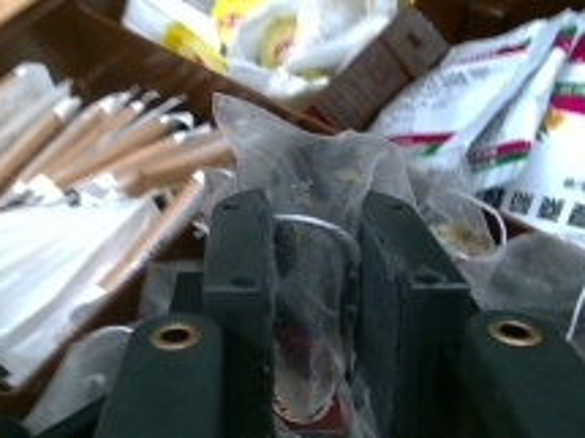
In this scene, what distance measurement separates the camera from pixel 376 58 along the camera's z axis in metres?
0.220

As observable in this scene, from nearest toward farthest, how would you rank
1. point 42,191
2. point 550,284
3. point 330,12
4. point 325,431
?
point 325,431
point 550,284
point 42,191
point 330,12

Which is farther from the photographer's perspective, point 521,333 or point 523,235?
point 523,235

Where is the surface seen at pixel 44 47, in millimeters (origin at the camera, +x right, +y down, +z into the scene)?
(-104, -72, 240)

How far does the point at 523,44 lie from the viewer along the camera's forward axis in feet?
0.683

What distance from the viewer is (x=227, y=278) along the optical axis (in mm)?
80

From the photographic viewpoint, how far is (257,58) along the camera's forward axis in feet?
0.733

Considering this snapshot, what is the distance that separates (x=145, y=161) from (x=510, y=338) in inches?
5.55

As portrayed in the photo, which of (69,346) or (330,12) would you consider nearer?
(69,346)

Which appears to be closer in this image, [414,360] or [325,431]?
[414,360]

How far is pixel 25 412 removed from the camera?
0.146 m

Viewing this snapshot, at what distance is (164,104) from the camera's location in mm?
225

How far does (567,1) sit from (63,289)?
0.715ft

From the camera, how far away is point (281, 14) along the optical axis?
0.739 ft

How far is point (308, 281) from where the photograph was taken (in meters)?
0.102

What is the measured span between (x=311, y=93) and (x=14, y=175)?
11.5 cm

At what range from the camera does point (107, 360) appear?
14.7cm

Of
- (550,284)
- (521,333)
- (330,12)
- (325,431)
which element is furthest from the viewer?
(330,12)

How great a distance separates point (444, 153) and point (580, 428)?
0.129 metres

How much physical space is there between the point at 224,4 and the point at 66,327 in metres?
0.154

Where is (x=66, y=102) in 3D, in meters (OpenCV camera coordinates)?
(-0.088, -0.046, 0.223)

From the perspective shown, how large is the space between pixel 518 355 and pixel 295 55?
0.172m

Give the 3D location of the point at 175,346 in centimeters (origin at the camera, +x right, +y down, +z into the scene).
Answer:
(-1.4, 1.5, 6.9)
